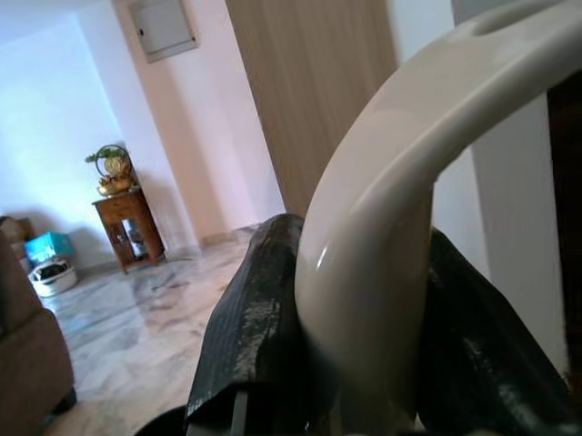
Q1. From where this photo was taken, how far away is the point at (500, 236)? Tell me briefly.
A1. Roughly 789 mm.

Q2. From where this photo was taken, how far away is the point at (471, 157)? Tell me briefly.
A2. Roughly 752 mm.

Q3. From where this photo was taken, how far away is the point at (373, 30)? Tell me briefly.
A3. Roughly 1030 mm.

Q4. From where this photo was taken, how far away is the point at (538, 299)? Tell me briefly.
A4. Roughly 827 mm.

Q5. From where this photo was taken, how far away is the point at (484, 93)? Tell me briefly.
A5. Roughly 73 mm.

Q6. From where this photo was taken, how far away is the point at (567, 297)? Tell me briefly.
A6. Roughly 1008 mm.

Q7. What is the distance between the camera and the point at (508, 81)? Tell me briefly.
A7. It's about 71 mm away.

